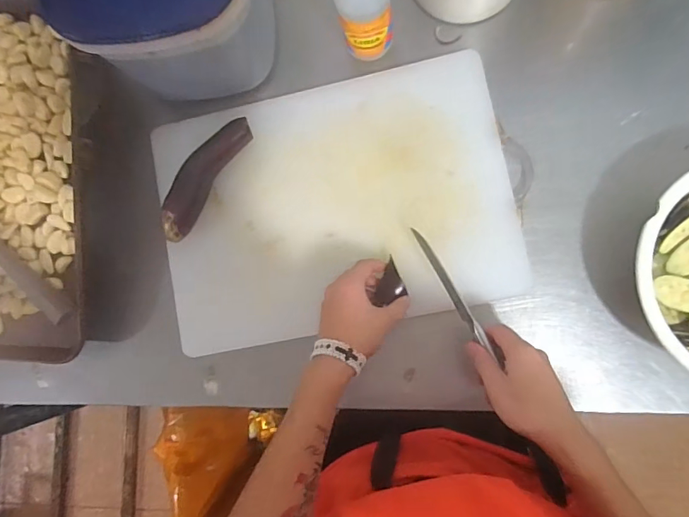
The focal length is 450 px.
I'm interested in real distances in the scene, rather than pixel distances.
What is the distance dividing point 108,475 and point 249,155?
4.449 feet

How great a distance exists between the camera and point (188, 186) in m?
0.560

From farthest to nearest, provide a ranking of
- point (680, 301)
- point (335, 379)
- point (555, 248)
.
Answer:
point (555, 248) > point (680, 301) > point (335, 379)

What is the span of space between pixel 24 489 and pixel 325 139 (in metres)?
1.578

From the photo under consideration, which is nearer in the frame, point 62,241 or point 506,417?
point 506,417

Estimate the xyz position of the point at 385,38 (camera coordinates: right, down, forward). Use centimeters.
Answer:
(5.1, -27.4, 56.6)

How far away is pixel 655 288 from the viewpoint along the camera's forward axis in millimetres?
484

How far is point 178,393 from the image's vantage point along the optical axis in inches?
22.43

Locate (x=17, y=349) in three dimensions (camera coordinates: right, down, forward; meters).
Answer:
(-0.417, 0.116, 0.579)

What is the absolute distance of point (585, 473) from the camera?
0.382 meters

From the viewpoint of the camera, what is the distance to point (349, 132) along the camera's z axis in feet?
1.823

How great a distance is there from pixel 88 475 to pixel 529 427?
4.950 ft

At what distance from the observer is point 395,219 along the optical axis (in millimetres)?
563

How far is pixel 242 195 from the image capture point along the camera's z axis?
0.578 metres

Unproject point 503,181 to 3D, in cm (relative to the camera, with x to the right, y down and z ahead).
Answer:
(19.2, -9.3, 54.9)

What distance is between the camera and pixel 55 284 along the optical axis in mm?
568

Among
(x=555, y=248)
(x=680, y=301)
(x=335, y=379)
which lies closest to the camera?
(x=335, y=379)

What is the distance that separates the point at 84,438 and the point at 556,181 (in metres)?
1.553

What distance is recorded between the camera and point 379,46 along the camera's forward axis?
56.5cm

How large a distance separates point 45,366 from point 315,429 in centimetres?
41.5

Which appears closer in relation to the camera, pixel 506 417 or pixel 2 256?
pixel 506 417

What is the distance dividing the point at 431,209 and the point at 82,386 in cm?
51.4

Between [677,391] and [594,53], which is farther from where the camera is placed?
[594,53]
